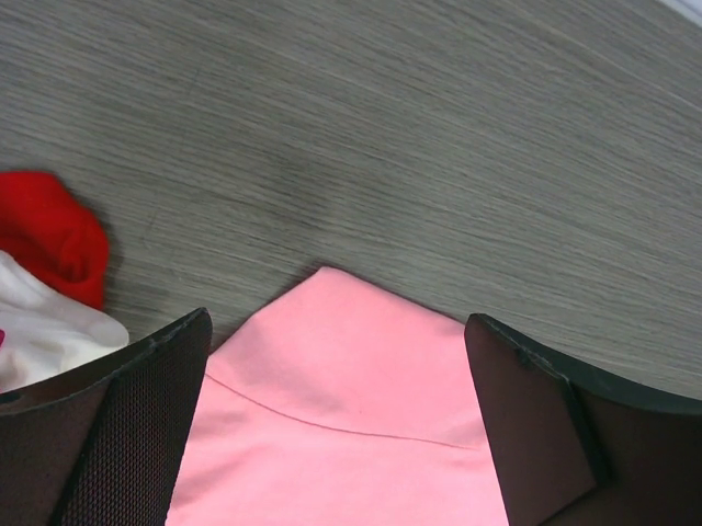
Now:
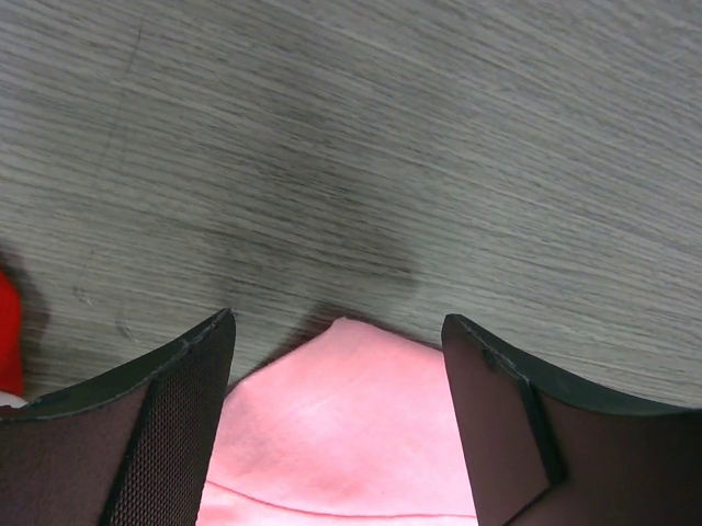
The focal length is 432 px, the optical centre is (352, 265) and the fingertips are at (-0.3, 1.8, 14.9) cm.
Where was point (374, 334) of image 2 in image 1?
[350, 280]
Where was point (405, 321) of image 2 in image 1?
[373, 273]
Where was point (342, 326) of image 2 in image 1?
[325, 273]
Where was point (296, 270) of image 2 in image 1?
[294, 231]
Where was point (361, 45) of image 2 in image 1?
[337, 80]
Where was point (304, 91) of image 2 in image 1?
[300, 108]
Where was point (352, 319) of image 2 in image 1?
[333, 268]
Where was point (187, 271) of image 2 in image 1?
[218, 228]
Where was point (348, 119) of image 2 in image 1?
[329, 127]
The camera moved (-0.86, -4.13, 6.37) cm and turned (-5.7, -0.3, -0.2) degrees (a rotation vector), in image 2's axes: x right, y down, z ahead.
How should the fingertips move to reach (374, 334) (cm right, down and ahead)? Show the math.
Match in image 1: (350, 280)
Lens distortion: small
Without the rotation = (350, 280) rotated by (5.7, 0.3, 0.2) degrees = (352, 237)
Shift in y = 237 - 334 = -97 px
Pixels from centre = 237 - 265 = -28 px
Depth = (focal length * move down - pixels from centre * move ahead) / shift = (432 * (-4.13) - (-28) * 6.37) / (-97) = (-1784.16 - (-178.36)) / (-97) = -1605.8 / (-97) = 16.6 cm
Right of the camera = (x - centre x) * depth / focal length = (374 - 352) * 16.6 / 432 = 0.8 cm
Down from the camera = (y - centre y) * depth / focal length = (334 - 265) * 16.6 / 432 = 2.7 cm
From the fingertips = (right, down, depth) - fingertips = (0.8, 2.7, 16.6) - (-0.3, 1.8, 14.9) = (1.1, 0.9, 1.7) cm
If I closed now, would that point be between the fingertips? maybe
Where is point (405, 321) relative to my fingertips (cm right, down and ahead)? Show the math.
Match in image 1: (373, 273)
Lens distortion: small
Without the rotation = (373, 273) rotated by (5.7, 0.3, 0.2) degrees = (375, 230)
Shift in y = 230 - 321 = -91 px
Pixels from centre = 230 - 265 = -35 px
Depth = (focal length * move down - pixels from centre * move ahead) / shift = (432 * (-4.13) - (-35) * 6.37) / (-91) = (-1784.16 - (-222.95)) / (-91) = -1561.21 / (-91) = 17.2 cm
Right of the camera = (x - centre x) * depth / focal length = (405 - 352) * 17.2 / 432 = 2.1 cm
Down from the camera = (y - centre y) * depth / focal length = (321 - 265) * 17.2 / 432 = 2.2 cm
From the fingertips = (right, down, depth) - fingertips = (2.1, 2.2, 17.2) - (-0.3, 1.8, 14.9) = (2.4, 0.4, 2.3) cm
If I closed now, would that point be between the fingertips? no
